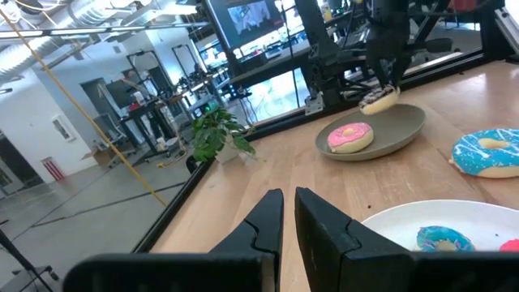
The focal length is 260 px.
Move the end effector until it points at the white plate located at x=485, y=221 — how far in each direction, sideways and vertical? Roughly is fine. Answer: 200 millimeters right and 93 millimeters down should do it.
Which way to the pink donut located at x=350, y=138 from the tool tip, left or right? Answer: I'm going with right.
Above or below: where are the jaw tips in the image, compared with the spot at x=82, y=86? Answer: In the image, the jaw tips are below the spot at x=82, y=86.
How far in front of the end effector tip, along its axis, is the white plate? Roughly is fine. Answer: About 111 millimeters along the axis.
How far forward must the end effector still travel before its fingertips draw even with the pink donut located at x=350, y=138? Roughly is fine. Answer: 345 millimeters along the approach axis.
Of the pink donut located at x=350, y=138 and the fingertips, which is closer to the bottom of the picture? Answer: The fingertips are nearer the bottom of the picture than the pink donut located at x=350, y=138.
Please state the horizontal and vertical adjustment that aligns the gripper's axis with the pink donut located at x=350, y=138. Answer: The in-plane displacement from the gripper axis to the pink donut located at x=350, y=138 amounts to 146 millimeters right and 84 millimeters down.
